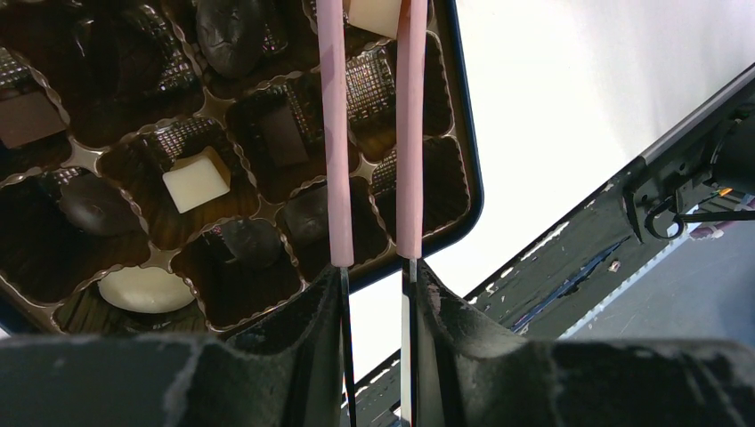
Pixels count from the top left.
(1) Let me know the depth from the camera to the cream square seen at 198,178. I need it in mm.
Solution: About 149 mm
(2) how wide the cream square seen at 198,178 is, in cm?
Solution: About 2.3 cm
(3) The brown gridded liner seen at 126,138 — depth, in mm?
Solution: About 128 mm
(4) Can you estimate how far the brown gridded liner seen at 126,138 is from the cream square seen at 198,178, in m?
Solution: About 0.027 m
